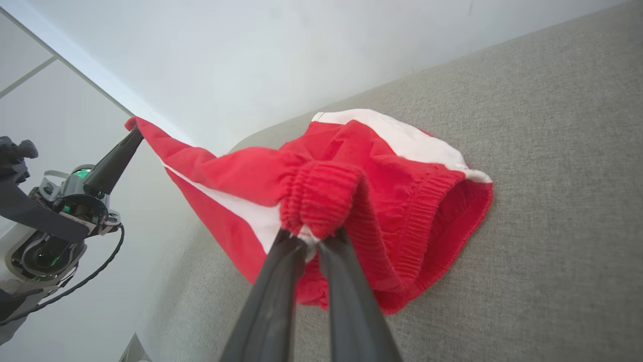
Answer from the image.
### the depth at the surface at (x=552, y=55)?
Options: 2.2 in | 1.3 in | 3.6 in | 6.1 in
6.1 in

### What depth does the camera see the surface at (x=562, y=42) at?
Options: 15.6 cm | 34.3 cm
15.6 cm

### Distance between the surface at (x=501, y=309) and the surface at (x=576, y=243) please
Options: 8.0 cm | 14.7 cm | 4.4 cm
4.4 cm

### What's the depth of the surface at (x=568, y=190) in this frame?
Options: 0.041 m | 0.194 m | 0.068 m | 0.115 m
0.115 m

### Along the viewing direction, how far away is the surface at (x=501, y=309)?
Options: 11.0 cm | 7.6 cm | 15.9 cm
11.0 cm

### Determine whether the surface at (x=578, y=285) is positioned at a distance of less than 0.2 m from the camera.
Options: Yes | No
Yes

